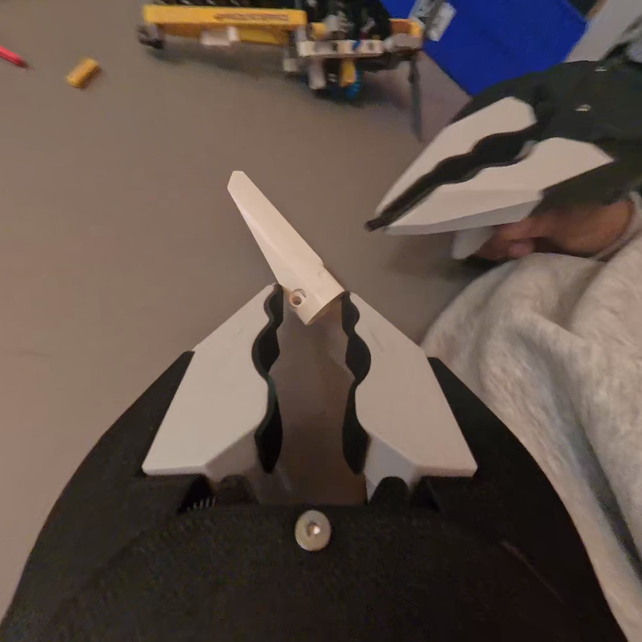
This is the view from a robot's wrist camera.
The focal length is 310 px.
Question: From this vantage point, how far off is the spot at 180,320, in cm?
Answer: Somewhere near 15.1 cm.

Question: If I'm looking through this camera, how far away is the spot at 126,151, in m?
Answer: It's about 0.172 m away.

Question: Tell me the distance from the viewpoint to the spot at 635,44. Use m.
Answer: Somewhere near 0.159 m.

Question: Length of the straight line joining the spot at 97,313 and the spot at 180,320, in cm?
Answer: 3.5 cm

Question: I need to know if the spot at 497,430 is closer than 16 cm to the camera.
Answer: yes

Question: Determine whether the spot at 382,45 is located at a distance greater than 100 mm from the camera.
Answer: yes

